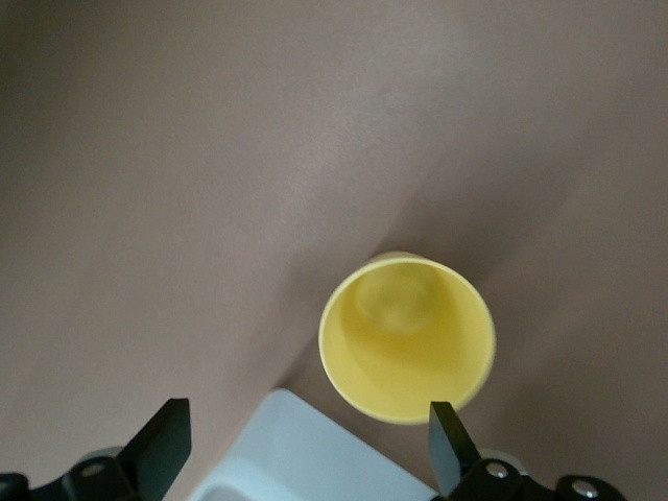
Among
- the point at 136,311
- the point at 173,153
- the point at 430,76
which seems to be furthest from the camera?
the point at 136,311

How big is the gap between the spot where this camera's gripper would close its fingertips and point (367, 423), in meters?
0.128

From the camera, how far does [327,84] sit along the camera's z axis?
243 mm

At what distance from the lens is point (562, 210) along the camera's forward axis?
24.2 cm

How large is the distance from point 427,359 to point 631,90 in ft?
0.630

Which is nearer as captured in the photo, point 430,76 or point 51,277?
point 430,76

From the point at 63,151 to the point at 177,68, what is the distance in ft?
0.316

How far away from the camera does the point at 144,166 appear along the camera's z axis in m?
0.261

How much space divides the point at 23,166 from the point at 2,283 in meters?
0.085

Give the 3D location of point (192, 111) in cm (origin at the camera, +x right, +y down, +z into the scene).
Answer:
(-9.1, -9.0, 25.3)

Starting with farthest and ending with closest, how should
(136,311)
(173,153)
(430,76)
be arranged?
(136,311) > (173,153) > (430,76)

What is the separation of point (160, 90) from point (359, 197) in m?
0.143

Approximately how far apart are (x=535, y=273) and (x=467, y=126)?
0.100 metres

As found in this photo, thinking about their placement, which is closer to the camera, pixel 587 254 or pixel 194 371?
pixel 587 254

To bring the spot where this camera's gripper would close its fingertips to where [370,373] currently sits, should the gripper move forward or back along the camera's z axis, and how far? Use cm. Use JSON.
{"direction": "forward", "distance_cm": 4.9}

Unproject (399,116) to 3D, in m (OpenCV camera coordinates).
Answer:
(0.037, -0.083, 0.242)

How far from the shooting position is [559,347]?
0.839 feet

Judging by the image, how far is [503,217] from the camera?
0.246 meters

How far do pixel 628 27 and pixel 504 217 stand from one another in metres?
0.121

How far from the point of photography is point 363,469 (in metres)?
0.243

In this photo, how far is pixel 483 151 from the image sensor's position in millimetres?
241

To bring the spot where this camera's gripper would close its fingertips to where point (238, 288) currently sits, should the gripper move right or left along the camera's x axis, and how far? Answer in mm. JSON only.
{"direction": "left", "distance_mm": 55}

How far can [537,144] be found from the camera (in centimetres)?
23.7

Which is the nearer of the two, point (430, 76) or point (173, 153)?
point (430, 76)

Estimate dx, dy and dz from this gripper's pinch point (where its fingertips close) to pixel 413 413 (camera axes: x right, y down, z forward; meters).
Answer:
(0.046, 0.012, 0.023)

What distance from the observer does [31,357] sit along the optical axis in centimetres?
29.2

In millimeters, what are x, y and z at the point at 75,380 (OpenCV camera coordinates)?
(-191, 91, 292)
